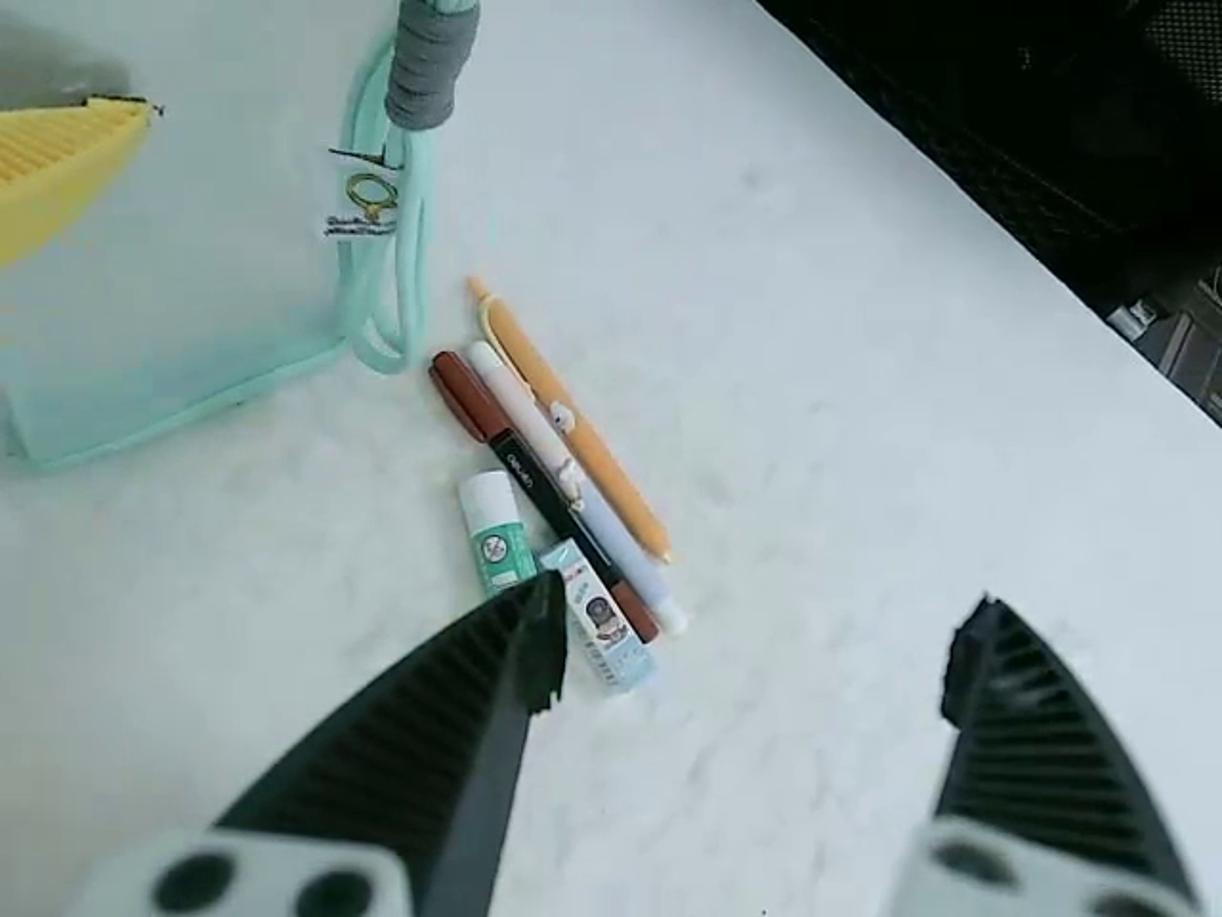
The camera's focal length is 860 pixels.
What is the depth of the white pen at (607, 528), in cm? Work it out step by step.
Real size ≈ 14.6 cm
Edges: (473, 344), (682, 631)
Size in the image = sqrt((682 - 473)^2 + (631 - 344)^2) = 355 px
Depth = focal length * real size / size in the image = 860 * 14.6 / 355 = 35.4 cm
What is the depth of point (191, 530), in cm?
30.1
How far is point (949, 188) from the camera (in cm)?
48.7
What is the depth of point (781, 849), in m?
0.336
